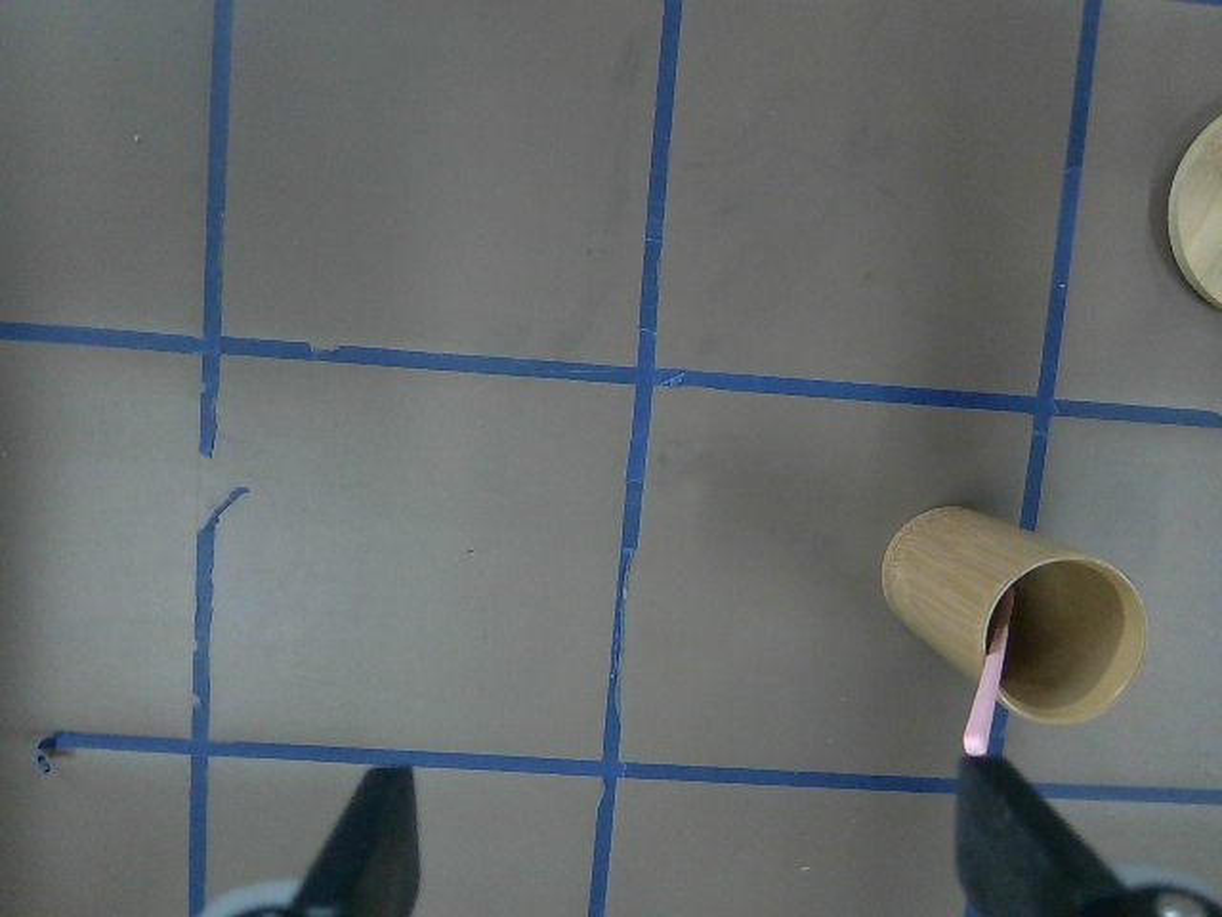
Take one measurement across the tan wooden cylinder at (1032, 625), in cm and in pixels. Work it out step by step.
Actual span ≈ 14.2 cm
Endpoints: (882, 566), (1138, 668)
Span in the image = √((1138 - 882)² + (668 - 566)²) = 276 px
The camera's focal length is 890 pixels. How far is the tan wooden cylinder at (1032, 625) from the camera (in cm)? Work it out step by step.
Distance = focal length × actual span / span in the image = 890 × 14.2 / 276 = 45.8 cm
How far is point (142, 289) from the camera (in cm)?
48.9
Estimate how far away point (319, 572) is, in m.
0.513
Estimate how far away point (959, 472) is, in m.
0.522
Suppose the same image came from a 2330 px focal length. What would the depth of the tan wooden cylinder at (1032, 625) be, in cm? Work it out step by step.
Distance = focal length × actual span / span in the image = 2330 × 14.2 / 276 = 119.9 cm
